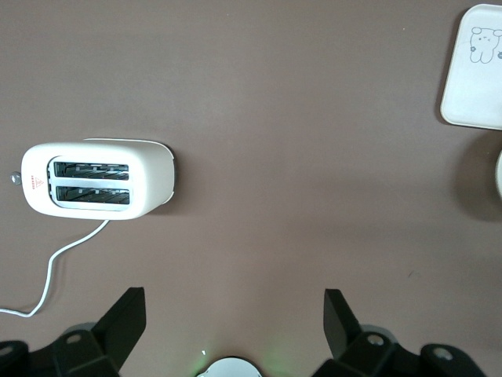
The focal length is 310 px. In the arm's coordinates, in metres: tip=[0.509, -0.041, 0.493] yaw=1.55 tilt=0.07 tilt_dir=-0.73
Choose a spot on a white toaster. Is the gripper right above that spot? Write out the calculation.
White toaster: pixel (97, 181)
Going straight down, the gripper lands at: (259, 187)
Gap right in the image ≈ -0.276 m
Gap up in the image ≈ 0.034 m
Image right, in the arm's axes = (cos(yaw), sin(yaw)) = (cos(1.55), sin(1.55)) = (0.021, 1.000)
Image up, in the arm's axes = (-sin(yaw), cos(yaw)) = (-1.000, 0.021)
Move = gap right × image right + gap up × image up = -0.276 × (0.021, 1.000) + 0.034 × (-1.000, 0.021) = (-0.040, -0.275) m
Target = tip + move = (0.509, -0.041) + (-0.040, -0.275) = (0.469, -0.316) m
Length of the move = √((-0.040)² + (-0.275)²) = 0.278 m
Lined up (within 0.02 m)? 0.278 ≥ 0.02, so no
